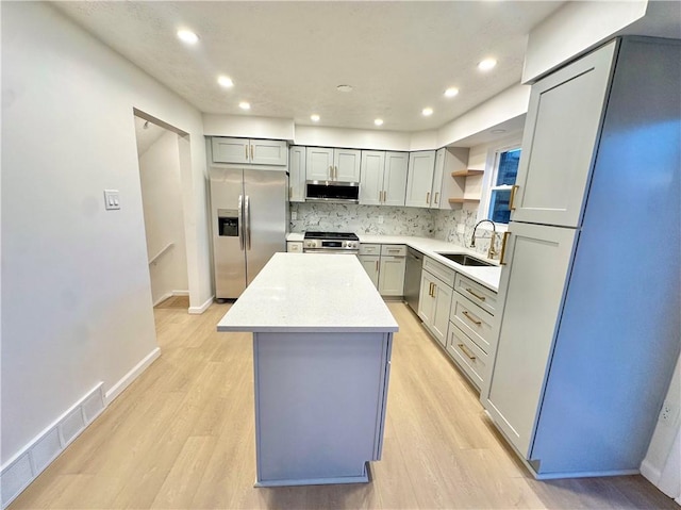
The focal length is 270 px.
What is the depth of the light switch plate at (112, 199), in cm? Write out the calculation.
Endpoints: (112, 189), (112, 210)
Physical size ≈ 14.1 cm
Apparent size = 210 - 189 = 21 px
Distance from the camera = focal length · physical size / apparent size = 270 · 14.1 / 21 = 181.3 cm
